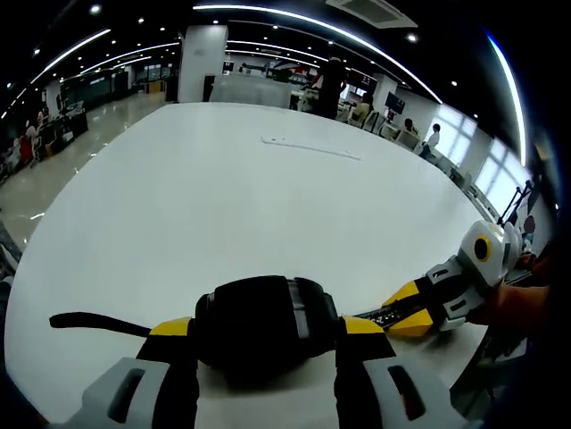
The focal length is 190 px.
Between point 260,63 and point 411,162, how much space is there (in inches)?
235.19

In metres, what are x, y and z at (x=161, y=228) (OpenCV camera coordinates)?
(-0.134, 0.003, 0.191)

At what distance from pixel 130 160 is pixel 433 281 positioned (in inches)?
20.71

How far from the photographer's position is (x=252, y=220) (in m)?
0.230

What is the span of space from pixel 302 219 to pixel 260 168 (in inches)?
5.38

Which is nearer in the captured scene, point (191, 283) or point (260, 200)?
point (191, 283)

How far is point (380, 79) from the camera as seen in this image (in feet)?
13.490

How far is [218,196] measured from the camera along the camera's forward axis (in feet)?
0.821

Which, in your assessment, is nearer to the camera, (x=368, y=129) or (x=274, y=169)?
(x=274, y=169)

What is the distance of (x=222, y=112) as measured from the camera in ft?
1.991

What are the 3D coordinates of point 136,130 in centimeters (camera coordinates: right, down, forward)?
(-42.4, -28.8, 40.0)

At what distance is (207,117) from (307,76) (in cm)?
605.2

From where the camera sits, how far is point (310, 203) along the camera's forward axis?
0.924 feet

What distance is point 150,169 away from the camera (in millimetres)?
268

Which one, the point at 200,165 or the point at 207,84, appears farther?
the point at 207,84

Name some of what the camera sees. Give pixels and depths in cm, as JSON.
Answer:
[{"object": "black tape measure", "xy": [265, 315], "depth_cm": 7.1}]

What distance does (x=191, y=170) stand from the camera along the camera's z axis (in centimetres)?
28.5

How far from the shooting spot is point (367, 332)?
0.079m
